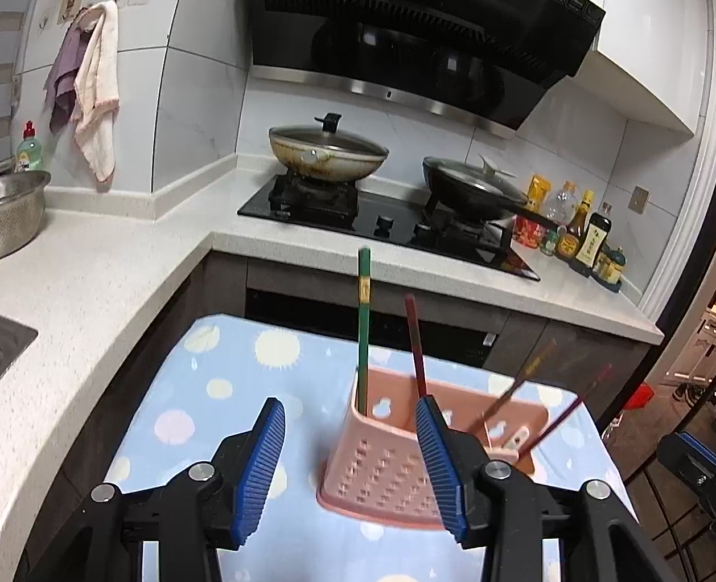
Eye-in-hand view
Tell me the distance from the viewpoint to the surface at (501, 390). Give it in millimetres. Just the number. -> 495
Length of the straight line joining the surface at (501, 390) and the surface at (605, 381), in millimetres? Just the number. -> 724
Tell me the distance between the surface at (315, 490) and the surface at (446, 337). Give it in millimetres. Just the number. -> 554
how far away is the surface at (315, 490) from the camera in this shot
Give it in millimetres. Just the number. -> 305
closer to camera: the surface at (272, 351) or the surface at (446, 337)? -> surface at (272, 351)
distance from the surface at (114, 226) to the surface at (205, 152), in millimetres? Just the number. -> 374
I'd like the distance from the camera to the surface at (205, 152). Give it in millimetres. Just the number. -> 837
Camera-to-surface at (605, 381) range, in millimetres? Just the number. -> 903
